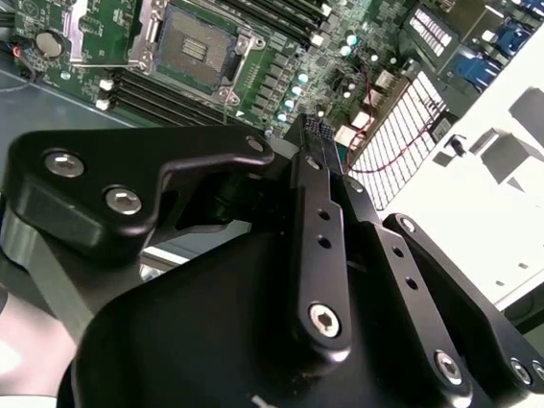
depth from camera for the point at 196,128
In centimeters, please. 11.0
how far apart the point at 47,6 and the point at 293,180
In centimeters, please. 31.3
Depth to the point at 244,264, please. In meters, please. 0.084
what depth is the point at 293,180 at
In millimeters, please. 114
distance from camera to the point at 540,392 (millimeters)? 84
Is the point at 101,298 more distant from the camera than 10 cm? no
